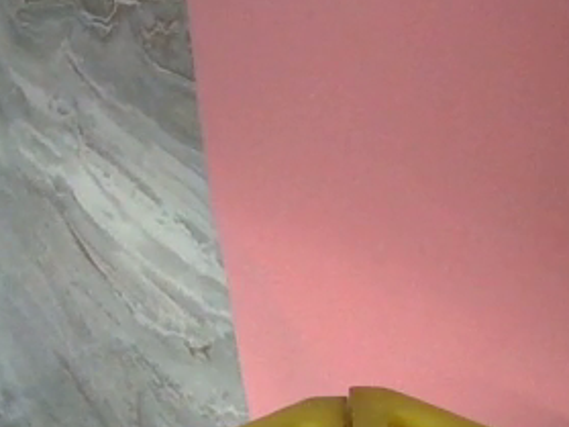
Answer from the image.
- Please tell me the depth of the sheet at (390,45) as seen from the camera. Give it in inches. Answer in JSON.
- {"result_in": 5}
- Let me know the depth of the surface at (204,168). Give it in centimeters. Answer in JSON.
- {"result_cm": 19}
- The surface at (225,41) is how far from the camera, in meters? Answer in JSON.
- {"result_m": 0.17}
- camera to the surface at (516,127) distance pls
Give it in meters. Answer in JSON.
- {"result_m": 0.12}
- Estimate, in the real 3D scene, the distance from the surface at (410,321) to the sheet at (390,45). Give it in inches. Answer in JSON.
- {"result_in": 2}
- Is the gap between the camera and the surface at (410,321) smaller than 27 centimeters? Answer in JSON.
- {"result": true}
